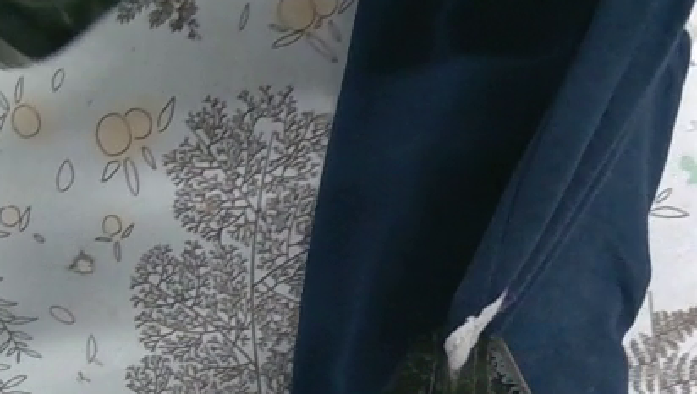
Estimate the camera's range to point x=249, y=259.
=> 20.6 centimetres
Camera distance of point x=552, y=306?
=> 17.9 centimetres
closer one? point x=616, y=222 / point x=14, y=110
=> point x=616, y=222
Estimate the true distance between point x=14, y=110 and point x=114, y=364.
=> 7.4 centimetres
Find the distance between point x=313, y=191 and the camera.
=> 20.2 centimetres
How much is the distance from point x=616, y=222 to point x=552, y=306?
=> 2.8 centimetres
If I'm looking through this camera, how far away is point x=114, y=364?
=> 21.5 centimetres
